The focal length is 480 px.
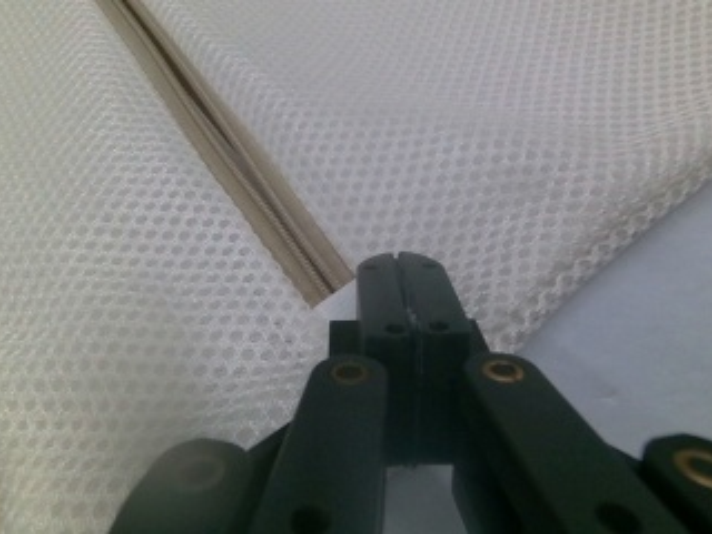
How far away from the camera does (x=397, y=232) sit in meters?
0.140

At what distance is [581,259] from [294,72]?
0.444ft

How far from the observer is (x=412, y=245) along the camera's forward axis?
134mm

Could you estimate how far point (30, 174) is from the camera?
169 millimetres

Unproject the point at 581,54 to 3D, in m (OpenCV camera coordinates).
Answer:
(0.088, -0.083, 0.189)

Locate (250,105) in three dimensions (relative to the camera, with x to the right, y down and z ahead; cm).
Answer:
(-4.0, -6.1, 18.2)

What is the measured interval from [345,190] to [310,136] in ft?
0.093

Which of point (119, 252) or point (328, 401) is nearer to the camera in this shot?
point (328, 401)

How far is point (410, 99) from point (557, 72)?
0.058m

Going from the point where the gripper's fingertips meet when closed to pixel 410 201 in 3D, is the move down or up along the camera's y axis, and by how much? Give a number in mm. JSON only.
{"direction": "up", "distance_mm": 29}

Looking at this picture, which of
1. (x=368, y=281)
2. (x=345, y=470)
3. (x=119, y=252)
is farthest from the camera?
(x=119, y=252)

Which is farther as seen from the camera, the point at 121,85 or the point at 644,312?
the point at 121,85

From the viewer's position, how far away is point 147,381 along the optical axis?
108 millimetres

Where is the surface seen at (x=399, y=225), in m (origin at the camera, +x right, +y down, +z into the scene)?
(0.013, -0.012, 0.142)

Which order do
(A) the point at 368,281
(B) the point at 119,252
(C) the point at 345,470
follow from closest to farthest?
(C) the point at 345,470, (A) the point at 368,281, (B) the point at 119,252

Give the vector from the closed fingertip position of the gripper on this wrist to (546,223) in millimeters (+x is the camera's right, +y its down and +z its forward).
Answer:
(41, -20, 12)

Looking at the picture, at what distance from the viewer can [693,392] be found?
114mm

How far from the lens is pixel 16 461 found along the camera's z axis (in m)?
0.097

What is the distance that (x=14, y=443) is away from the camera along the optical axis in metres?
0.100

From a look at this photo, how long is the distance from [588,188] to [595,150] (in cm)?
2.3

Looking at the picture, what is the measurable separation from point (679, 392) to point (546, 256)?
0.148ft

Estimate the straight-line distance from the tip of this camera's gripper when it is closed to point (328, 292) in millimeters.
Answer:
21

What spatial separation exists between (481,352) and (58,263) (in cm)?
12.4

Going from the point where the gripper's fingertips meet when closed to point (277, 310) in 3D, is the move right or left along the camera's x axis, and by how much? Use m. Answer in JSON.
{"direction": "left", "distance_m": 0.028}

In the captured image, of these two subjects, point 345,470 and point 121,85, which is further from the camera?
point 121,85

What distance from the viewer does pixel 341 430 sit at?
6.0 centimetres

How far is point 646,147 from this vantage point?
14.5 centimetres
